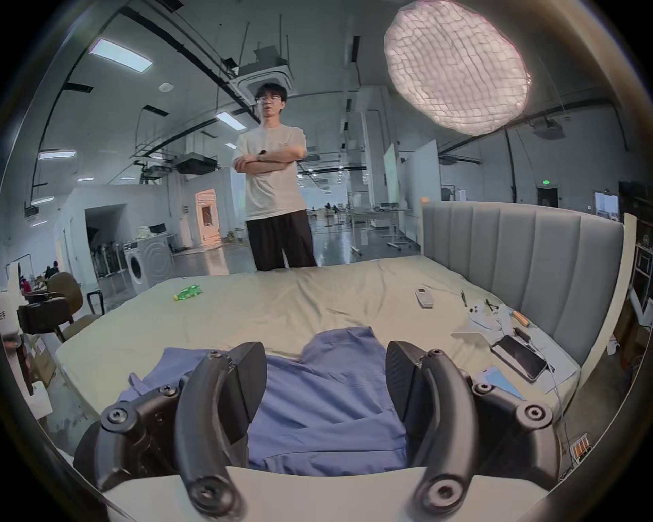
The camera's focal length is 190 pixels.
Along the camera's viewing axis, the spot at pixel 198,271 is 352.4 cm out.
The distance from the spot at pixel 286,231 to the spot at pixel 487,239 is 99.9 cm.
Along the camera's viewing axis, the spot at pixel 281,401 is 30.4 cm out.
